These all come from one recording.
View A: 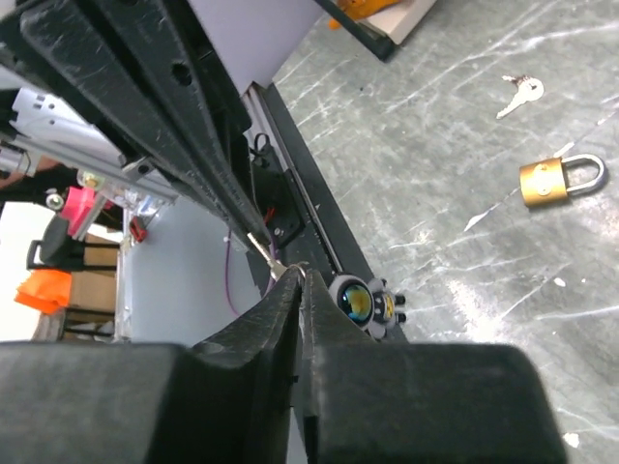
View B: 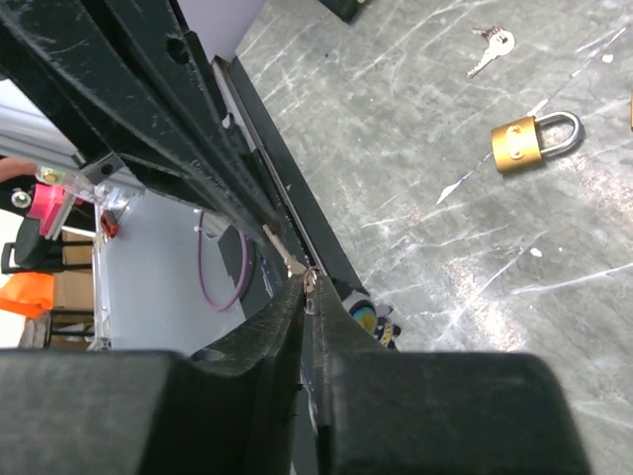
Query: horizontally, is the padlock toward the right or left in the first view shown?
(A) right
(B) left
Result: A
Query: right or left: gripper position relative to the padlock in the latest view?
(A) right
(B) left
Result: B
